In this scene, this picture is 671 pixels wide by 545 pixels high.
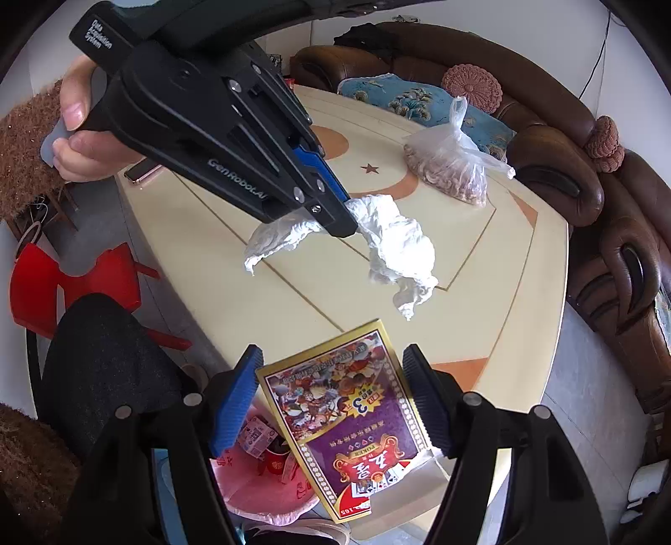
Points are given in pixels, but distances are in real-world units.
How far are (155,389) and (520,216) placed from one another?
0.801 meters

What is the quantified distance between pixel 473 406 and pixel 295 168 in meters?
0.111

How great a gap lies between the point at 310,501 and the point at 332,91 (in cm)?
172.6

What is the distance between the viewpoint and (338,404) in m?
0.099

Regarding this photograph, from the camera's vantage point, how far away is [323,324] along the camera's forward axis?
0.287m

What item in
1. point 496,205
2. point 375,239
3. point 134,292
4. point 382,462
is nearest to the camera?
point 382,462

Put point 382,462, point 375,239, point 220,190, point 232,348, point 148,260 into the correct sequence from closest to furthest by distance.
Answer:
point 220,190, point 382,462, point 375,239, point 232,348, point 148,260

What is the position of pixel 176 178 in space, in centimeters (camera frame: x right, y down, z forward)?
(-32.3, -21.6, 43.2)

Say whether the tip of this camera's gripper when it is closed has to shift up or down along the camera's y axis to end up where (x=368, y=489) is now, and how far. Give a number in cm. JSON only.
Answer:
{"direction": "down", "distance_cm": 5.7}

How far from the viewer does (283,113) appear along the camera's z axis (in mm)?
116

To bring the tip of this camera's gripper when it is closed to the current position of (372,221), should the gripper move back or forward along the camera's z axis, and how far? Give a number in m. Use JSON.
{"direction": "forward", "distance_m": 0.026}

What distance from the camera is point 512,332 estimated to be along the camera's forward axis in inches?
11.56

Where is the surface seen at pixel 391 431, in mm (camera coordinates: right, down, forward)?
(26, 64, 96)

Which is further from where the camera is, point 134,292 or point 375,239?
point 134,292

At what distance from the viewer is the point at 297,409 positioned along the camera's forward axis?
0.099 m

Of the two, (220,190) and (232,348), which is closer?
(220,190)

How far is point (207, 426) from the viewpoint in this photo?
6.5 cm

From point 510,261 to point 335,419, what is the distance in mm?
420

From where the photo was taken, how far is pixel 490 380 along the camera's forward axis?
25.7 cm

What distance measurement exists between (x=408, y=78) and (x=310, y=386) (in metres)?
1.819

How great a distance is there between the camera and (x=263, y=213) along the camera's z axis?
92mm

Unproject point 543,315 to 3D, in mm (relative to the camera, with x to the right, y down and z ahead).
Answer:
(344, 53, 313)

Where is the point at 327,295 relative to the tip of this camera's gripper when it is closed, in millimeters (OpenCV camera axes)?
(-6, -21, 179)

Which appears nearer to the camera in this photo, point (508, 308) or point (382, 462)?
point (382, 462)

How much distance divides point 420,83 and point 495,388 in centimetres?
155.3

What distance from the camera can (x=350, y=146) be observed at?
521mm

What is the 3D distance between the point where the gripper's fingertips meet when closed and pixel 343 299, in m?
0.179
